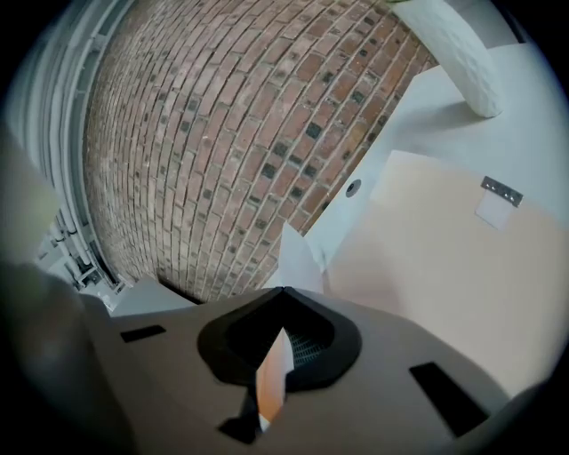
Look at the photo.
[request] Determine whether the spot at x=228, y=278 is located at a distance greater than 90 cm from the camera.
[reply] No.
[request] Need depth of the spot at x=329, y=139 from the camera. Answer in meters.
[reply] 0.365 m.
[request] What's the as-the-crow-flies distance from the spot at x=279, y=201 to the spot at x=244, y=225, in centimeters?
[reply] 17.6 cm.
